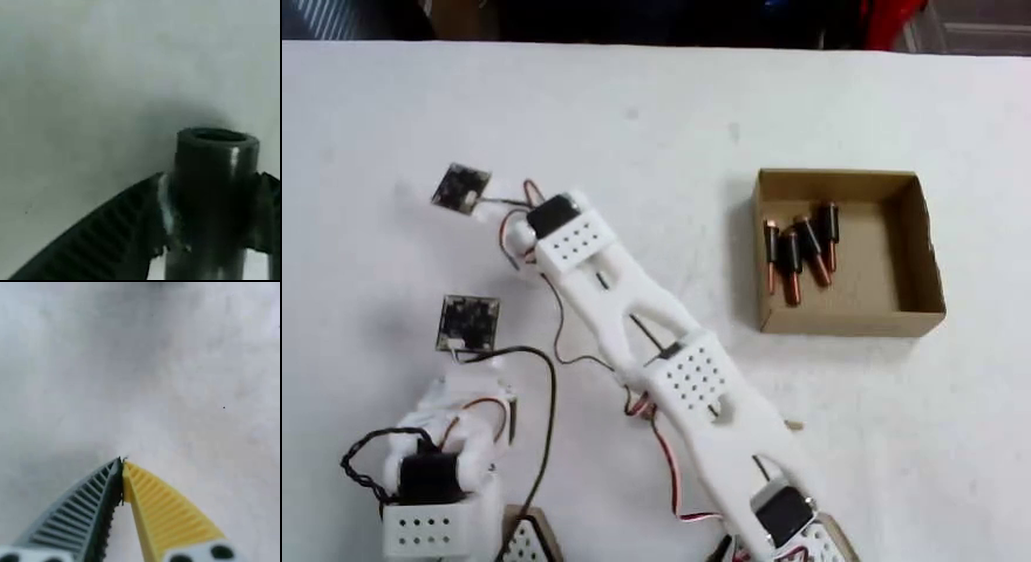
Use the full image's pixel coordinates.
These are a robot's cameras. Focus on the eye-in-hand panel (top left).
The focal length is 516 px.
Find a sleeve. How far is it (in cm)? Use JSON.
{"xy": [212, 220], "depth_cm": 12.4}
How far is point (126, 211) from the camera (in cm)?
11.7
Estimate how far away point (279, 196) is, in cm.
11.8
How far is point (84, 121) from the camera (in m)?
0.144
